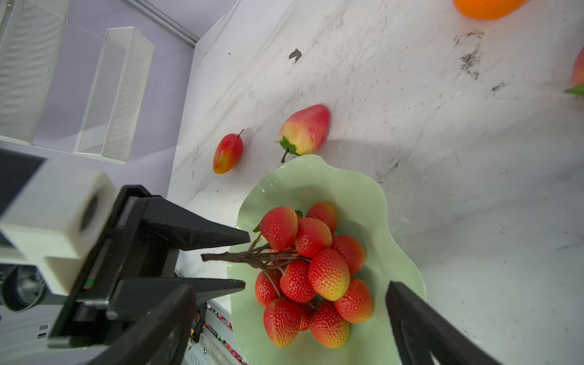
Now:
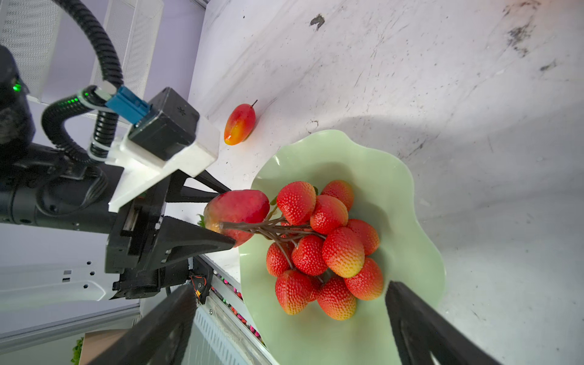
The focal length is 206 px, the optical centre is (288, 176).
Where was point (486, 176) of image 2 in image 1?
[458, 190]
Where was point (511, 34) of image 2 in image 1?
[463, 60]
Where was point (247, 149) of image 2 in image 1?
[236, 176]
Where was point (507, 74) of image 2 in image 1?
[464, 95]
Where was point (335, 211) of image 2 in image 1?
[317, 233]
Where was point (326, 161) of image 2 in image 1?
[309, 184]
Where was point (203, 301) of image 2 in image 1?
[196, 339]
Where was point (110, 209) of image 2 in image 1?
moved
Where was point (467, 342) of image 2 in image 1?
on the gripper
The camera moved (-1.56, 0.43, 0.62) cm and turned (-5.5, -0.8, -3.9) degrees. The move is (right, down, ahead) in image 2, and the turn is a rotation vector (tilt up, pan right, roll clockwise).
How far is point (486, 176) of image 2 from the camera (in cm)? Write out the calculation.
In image 1: (458, 190)
Lens distortion: small
With the camera's turn undone = (458, 190) rotated by (5.5, 0.8, 3.9) degrees = (461, 182)
Parallax in x = 461 - 486 = -25 px
Pixels from centre = 461 - 288 = 173 px
Depth = (focal length · move right - pixels from centre · move ahead) / parallax = (206 · (-1.56) - 173 · 0.62) / (-25) = (-321.36 - 107.26) / (-25) = -428.62 / (-25) = 17.1 cm
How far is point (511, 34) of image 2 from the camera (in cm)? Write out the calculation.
In image 1: (463, 60)
Lens distortion: small, but non-square pixels can throw off triangulation
Estimated depth ≈ 17.7 cm
